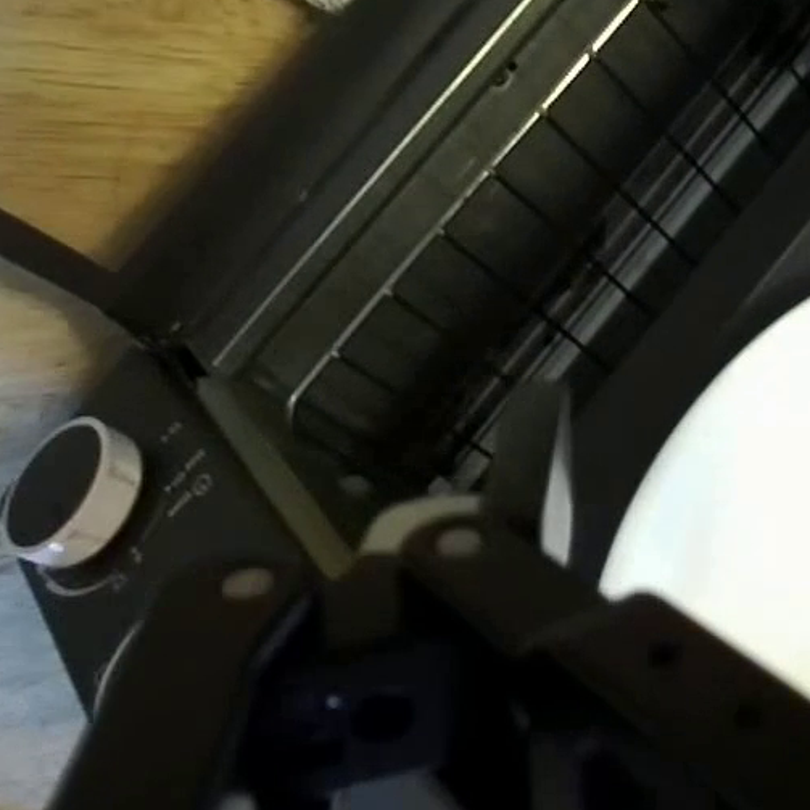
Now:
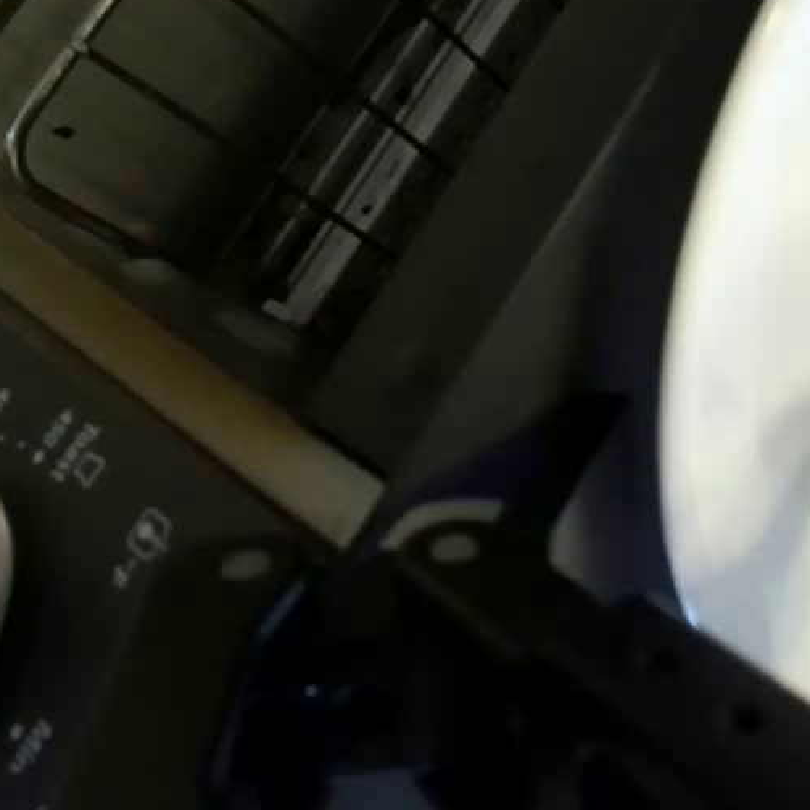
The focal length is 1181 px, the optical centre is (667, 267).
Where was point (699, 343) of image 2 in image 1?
hidden
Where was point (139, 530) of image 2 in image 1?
hidden
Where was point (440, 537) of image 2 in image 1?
on the gripper
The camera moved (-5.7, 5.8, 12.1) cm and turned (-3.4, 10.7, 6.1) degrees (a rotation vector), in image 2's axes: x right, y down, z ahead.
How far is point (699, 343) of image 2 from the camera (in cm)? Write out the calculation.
Match in image 1: hidden, so can't triangulate
Estimated depth ≈ 13.9 cm
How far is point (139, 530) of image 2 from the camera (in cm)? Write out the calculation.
Match in image 1: hidden, so can't triangulate
Estimated depth ≈ 14.5 cm
